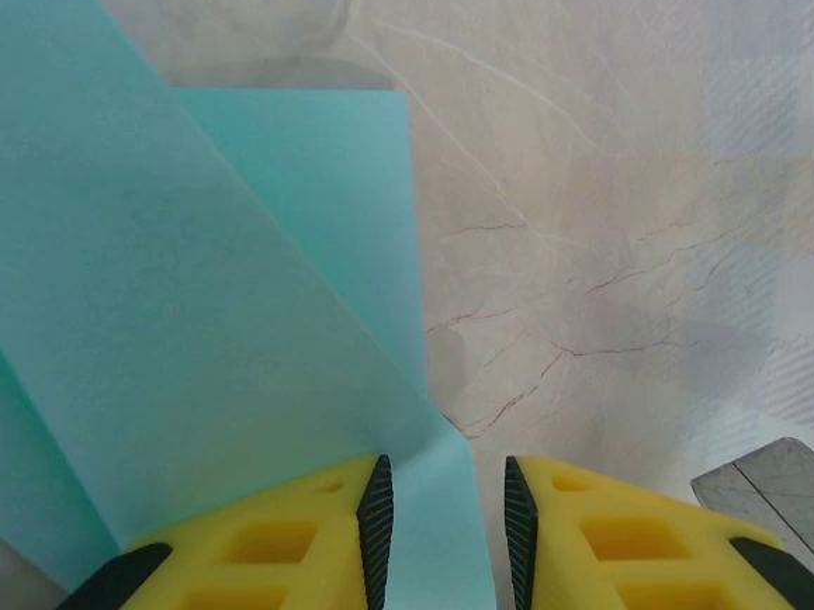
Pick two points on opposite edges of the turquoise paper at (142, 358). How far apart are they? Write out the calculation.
Real size ≈ 3.9 cm
Edges: (49, 436), (308, 223)
Apparent size = √((308 − 49)² + (436 − 223)²) = 335 px
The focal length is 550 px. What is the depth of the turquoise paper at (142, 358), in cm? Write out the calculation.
Depth = focal length × real size / apparent size = 550 × 3.9 / 335 = 6.4 cm
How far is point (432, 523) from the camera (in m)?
0.11
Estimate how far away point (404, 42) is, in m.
0.09
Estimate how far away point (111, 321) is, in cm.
6.2
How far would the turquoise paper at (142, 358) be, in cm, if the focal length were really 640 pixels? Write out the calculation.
Depth = focal length × real size / apparent size = 640 × 3.9 / 335 = 7.5 cm
